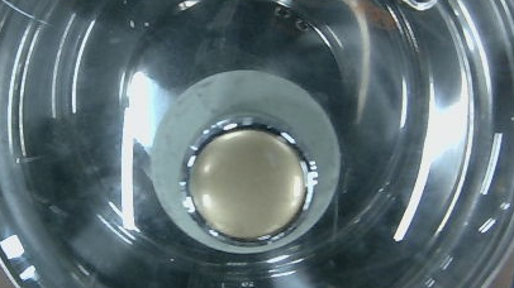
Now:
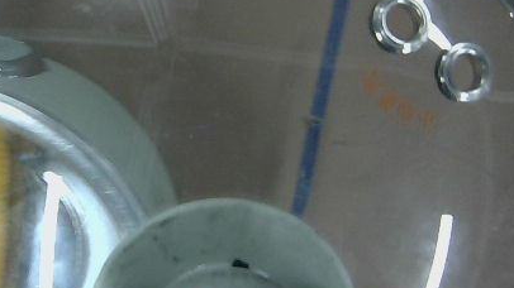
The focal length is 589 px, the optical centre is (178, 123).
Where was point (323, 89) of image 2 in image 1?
out of view
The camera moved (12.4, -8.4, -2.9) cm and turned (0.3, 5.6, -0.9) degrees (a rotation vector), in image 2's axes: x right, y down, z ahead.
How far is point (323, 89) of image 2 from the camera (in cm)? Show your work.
Match in image 1: out of view, so can't triangulate
Estimated depth: about 39.9 cm
